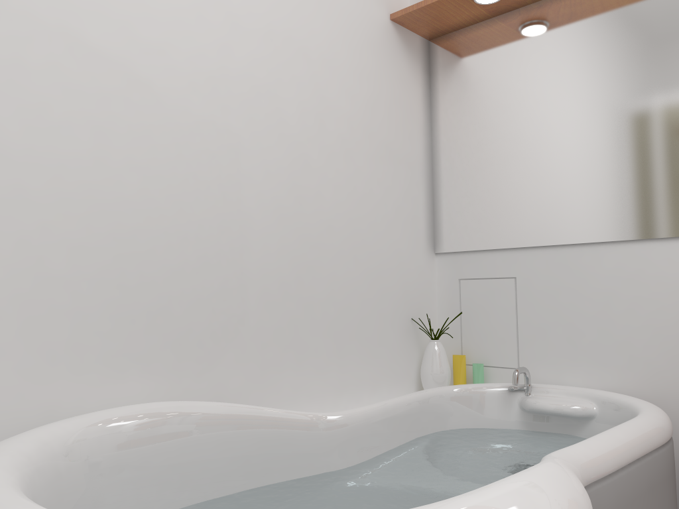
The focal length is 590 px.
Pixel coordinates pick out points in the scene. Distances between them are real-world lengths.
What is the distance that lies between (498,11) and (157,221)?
1.52 meters

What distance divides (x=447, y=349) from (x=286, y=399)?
830 mm

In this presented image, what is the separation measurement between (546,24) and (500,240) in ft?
2.58

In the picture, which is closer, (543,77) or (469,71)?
(543,77)

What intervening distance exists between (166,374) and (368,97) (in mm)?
1209

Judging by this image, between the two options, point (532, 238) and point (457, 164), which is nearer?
point (532, 238)

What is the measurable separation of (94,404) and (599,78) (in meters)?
1.81

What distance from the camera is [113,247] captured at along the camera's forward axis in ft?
4.54

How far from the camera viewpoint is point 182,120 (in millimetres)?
1541

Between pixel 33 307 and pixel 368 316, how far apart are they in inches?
43.5

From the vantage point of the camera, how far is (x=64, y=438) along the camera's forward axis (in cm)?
107

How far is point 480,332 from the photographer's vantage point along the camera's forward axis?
224 centimetres

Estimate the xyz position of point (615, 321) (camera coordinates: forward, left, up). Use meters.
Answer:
(1.91, -0.90, -0.22)

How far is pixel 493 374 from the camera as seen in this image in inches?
86.6

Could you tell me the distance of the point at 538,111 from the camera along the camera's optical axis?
2107mm

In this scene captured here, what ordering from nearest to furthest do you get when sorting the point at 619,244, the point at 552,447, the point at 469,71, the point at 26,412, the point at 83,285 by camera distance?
the point at 26,412, the point at 83,285, the point at 552,447, the point at 619,244, the point at 469,71

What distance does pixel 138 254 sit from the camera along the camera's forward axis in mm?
1429

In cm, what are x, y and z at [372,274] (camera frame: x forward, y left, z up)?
(208, -12, -7)

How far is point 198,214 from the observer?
1.56 meters

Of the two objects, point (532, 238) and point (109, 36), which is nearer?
point (109, 36)

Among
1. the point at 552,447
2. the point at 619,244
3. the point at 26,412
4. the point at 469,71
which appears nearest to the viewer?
the point at 26,412

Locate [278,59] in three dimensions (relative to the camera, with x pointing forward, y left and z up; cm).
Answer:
(180, 19, 60)

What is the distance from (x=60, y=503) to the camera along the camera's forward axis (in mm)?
1007
